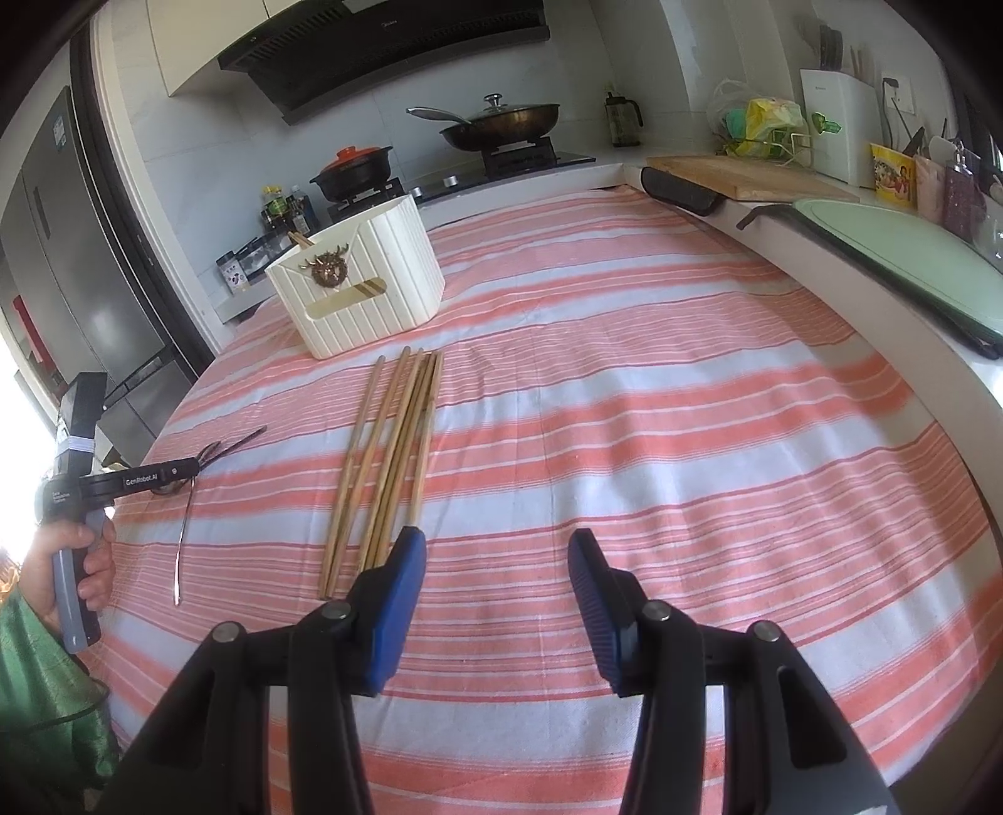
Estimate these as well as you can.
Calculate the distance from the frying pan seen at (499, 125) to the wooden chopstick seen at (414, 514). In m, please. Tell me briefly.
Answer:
It comes to 0.913 m.
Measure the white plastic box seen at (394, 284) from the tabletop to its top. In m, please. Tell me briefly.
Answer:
It's 0.121 m tall.
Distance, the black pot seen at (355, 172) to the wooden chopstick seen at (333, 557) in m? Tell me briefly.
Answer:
It comes to 1.011 m.
